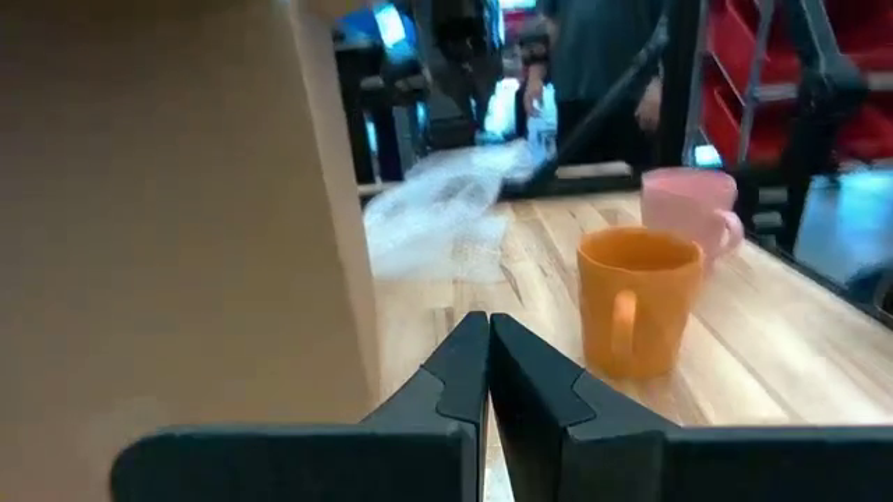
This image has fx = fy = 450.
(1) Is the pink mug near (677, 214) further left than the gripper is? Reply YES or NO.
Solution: NO
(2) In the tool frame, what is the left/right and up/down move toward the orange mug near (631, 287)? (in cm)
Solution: 11 centimetres to the right and 7 centimetres down
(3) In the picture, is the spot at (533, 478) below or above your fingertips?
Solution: Below
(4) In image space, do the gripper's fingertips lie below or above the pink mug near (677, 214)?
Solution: Below
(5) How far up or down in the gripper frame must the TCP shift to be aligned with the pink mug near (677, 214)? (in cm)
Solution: 6 centimetres down
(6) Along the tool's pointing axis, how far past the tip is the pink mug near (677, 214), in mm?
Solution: About 343 millimetres
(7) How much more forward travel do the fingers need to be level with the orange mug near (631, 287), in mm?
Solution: About 183 millimetres
